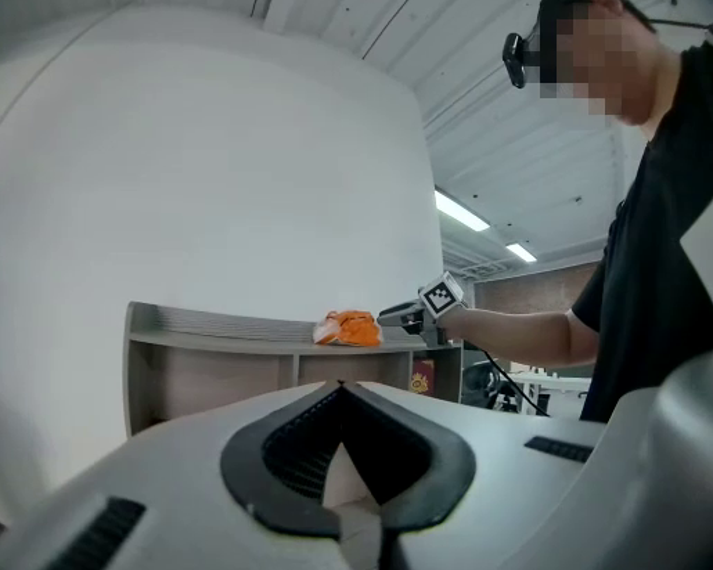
> What's the z-distance of the point at (152, 209) from the camera?
a. 0.205 m
b. 0.356 m
b
> Compare the point at (284, 404) with the point at (204, 234): which one is closer to the camera?
a. the point at (204, 234)
b. the point at (284, 404)
b
> Report the depth value at the point at (170, 223).
a. 3.343 m
b. 0.786 m
c. 0.381 m
d. 1.621 m
c
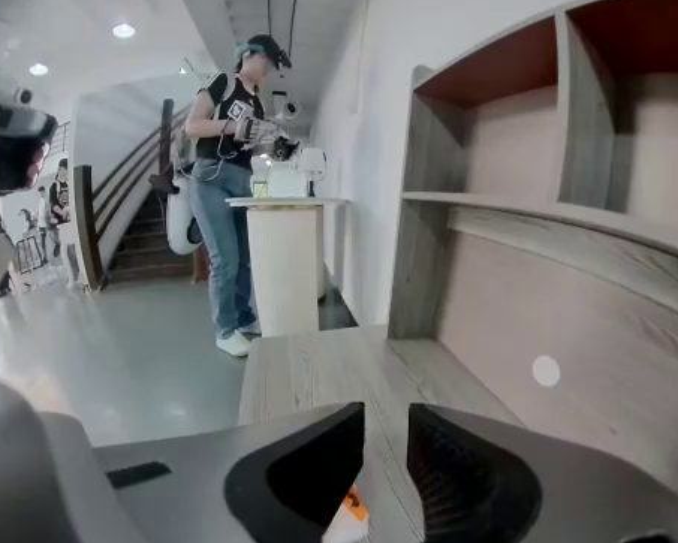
> What's the z-distance of the point at (433, 388) from the camera?
a. 0.358 m
b. 0.742 m
c. 0.173 m
a
> Compare the point at (392, 464) with the point at (316, 132): which one is closer to the camera?
a. the point at (316, 132)
b. the point at (392, 464)
b
> Report the depth value at the point at (392, 394).
a. 0.582 m
b. 0.957 m
c. 0.354 m
c
